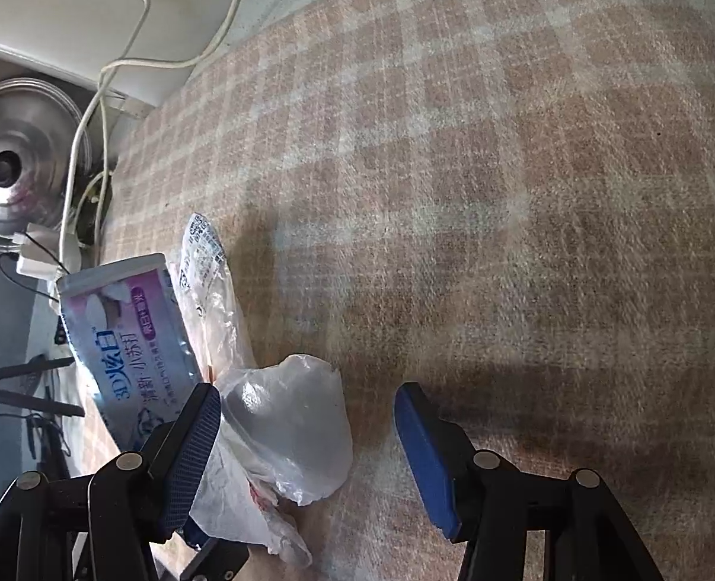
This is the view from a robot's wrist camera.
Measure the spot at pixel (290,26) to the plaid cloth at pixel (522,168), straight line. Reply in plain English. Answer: About 20.5 centimetres.
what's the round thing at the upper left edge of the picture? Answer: it's a shiny metal pot lid with a black knob.
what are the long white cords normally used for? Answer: they're normally used to carry electrical power to devices.
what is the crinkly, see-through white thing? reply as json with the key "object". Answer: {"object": "plastic bag"}
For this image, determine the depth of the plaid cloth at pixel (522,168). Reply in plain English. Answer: It's about 11.9 centimetres away.
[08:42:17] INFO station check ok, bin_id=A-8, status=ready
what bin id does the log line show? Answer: the bin id in the log is A-8.
